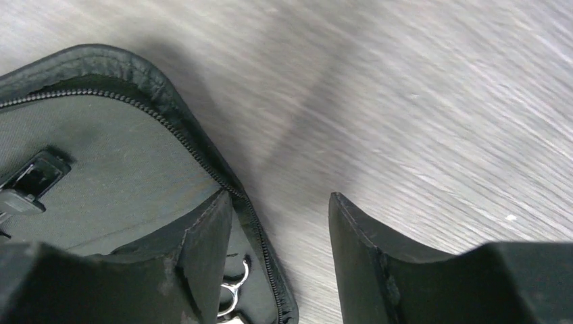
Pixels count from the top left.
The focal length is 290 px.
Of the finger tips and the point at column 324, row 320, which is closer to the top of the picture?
The finger tips are closer to the top edge than the point at column 324, row 320.
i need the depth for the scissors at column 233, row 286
The depth is 176 mm.
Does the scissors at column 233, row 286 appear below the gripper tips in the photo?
Yes.
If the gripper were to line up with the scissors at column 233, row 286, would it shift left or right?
That's left.
